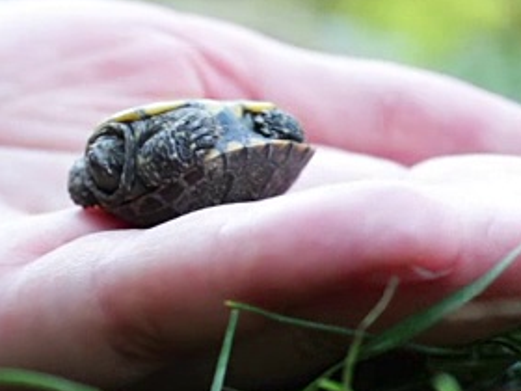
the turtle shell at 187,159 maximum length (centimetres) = 2.9
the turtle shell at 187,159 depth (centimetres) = 21.5
